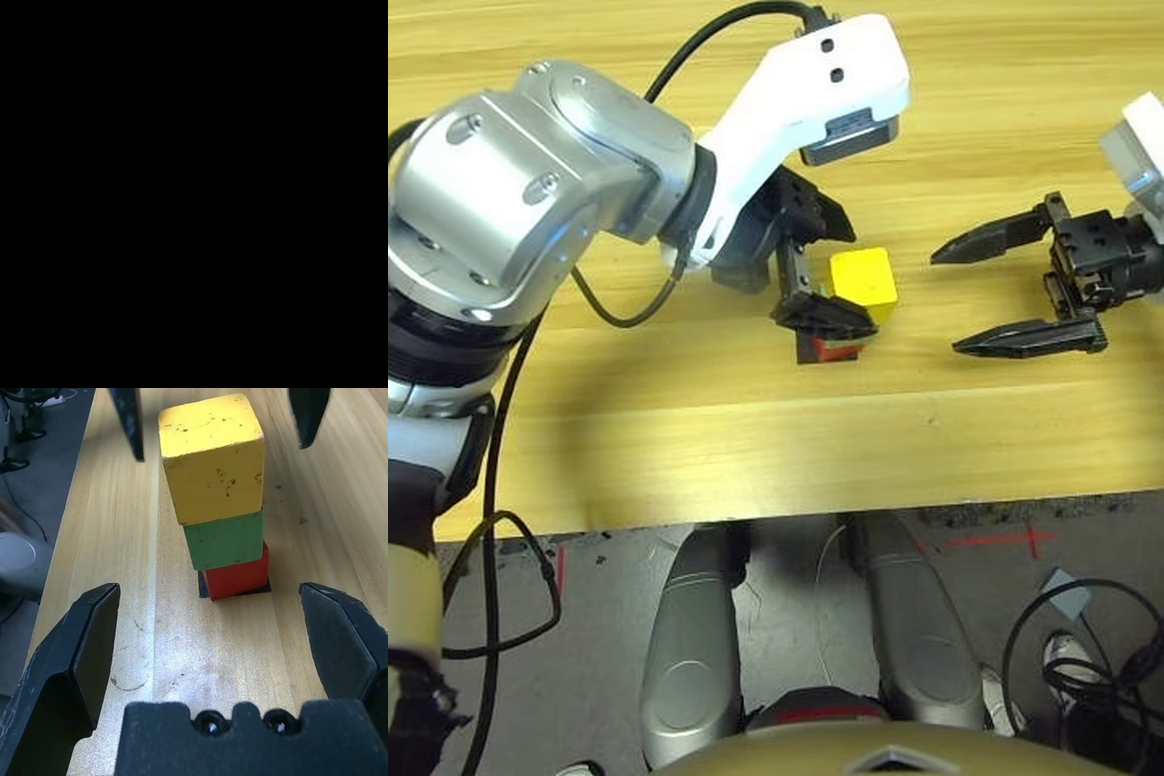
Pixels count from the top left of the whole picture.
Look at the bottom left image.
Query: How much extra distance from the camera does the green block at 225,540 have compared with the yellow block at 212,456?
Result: Roughly 0.042 m.
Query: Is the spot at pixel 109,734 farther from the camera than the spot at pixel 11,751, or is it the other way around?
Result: The spot at pixel 109,734.
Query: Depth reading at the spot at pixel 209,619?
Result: Roughly 0.213 m.
